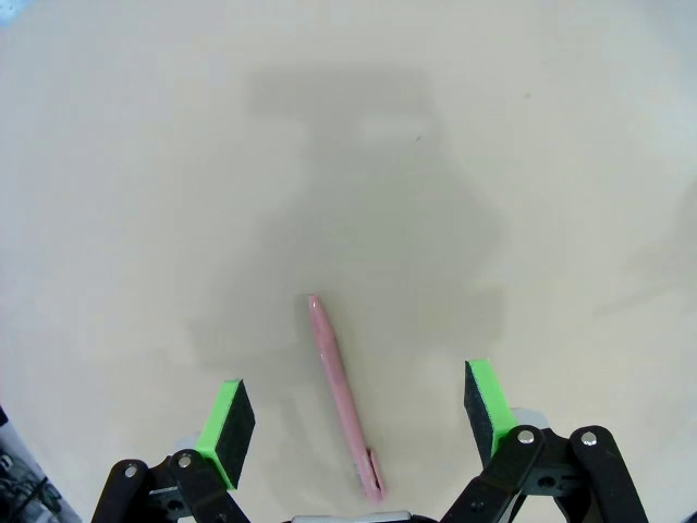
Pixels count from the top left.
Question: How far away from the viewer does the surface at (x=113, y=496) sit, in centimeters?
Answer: That's 7.5 centimeters.

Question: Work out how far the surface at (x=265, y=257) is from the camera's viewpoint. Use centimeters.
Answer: Roughly 18.5 centimeters.

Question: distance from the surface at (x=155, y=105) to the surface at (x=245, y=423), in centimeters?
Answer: Around 15.1 centimeters, point to point.

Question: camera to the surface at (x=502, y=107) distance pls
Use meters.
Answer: Its depth is about 0.163 meters.

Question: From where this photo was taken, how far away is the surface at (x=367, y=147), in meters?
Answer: Approximately 0.170 meters.

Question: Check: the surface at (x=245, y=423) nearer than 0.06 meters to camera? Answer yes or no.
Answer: No.

